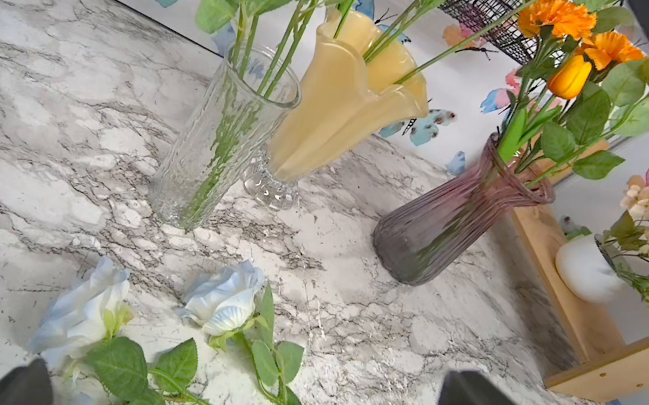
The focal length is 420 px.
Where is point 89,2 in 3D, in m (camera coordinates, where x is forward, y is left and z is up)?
(0.536, 0.341, 0.272)

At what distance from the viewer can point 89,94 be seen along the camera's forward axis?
0.458 meters

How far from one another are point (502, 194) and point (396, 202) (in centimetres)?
23.5

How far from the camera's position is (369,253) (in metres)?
0.635

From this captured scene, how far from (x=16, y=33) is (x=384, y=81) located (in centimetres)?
44.3

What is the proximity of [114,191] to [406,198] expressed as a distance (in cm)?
51.2

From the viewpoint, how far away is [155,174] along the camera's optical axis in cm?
44.6

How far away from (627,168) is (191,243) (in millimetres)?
898

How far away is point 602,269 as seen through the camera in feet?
2.494

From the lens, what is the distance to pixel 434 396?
57.0cm

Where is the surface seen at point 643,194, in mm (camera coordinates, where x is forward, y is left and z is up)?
(747, -470, 20)

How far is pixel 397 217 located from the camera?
0.629 meters

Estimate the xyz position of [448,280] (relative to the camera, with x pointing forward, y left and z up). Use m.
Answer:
(0.728, -0.184, -0.108)

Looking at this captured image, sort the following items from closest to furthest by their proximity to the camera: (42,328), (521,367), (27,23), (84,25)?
1. (42,328)
2. (27,23)
3. (84,25)
4. (521,367)

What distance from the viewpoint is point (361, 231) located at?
654 mm

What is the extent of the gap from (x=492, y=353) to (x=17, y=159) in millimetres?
665

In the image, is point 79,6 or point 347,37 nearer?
point 347,37

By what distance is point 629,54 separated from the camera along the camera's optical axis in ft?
1.831

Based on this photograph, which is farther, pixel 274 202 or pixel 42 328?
pixel 274 202

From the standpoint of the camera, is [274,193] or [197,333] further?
[274,193]

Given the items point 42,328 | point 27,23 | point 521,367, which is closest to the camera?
point 42,328

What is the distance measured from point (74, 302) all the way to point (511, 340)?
65.2 centimetres

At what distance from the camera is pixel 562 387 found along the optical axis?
72.5 centimetres
